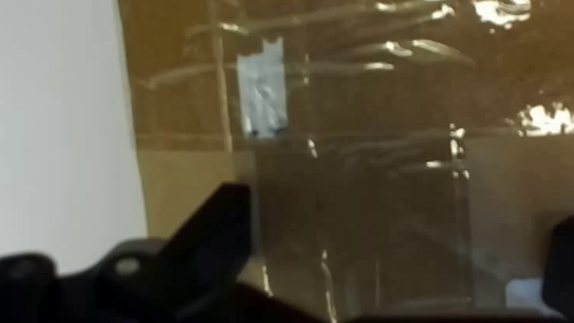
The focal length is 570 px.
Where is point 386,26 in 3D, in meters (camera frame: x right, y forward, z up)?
(0.025, 0.141, 0.034)

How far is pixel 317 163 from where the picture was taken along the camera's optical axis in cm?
14.9

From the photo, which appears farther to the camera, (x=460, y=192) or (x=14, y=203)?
(x=14, y=203)

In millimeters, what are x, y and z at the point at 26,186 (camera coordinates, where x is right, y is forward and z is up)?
(-100, 219, -9)

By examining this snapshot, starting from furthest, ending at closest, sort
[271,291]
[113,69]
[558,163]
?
[113,69] > [558,163] > [271,291]

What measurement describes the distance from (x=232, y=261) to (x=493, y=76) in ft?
0.25

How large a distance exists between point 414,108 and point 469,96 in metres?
0.01

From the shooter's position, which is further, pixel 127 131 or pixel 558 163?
pixel 127 131

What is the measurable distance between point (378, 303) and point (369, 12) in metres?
0.08

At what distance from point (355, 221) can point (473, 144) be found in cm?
3.5

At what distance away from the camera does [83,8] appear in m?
0.20

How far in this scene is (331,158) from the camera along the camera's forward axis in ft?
0.49

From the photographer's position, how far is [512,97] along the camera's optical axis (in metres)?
0.14

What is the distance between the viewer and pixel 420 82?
0.14 m

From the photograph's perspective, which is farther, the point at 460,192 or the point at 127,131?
the point at 127,131

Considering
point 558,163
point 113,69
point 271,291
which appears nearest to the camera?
point 271,291

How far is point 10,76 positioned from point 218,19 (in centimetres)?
10.7

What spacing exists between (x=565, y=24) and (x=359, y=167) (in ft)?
0.19

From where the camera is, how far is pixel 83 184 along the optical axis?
0.701 ft

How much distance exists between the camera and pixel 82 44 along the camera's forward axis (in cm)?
20.4

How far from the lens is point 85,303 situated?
101 mm

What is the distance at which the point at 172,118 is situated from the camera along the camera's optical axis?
16.1cm

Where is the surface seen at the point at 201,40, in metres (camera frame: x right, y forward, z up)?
(-0.023, 0.153, 0.033)
